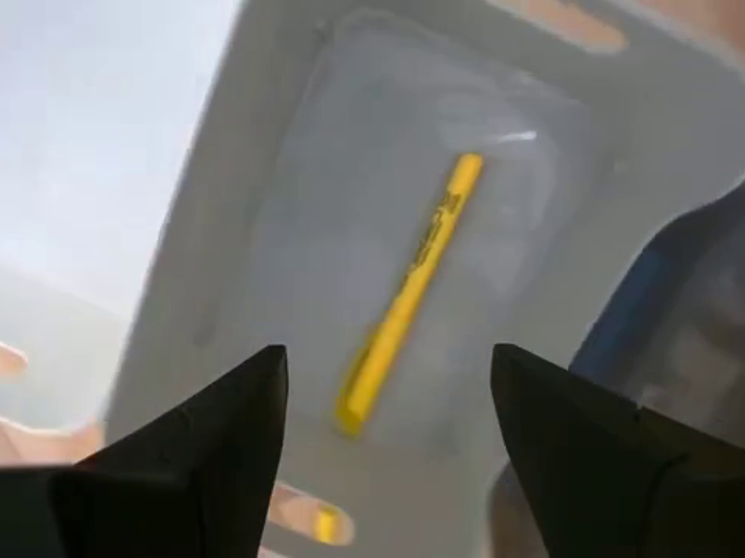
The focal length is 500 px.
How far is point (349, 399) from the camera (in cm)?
23.4
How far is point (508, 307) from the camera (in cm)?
22.3
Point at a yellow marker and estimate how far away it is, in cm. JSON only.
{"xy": [407, 295], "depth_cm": 21.8}
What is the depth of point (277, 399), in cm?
9.4
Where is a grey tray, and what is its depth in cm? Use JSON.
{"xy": [235, 233], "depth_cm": 20.6}
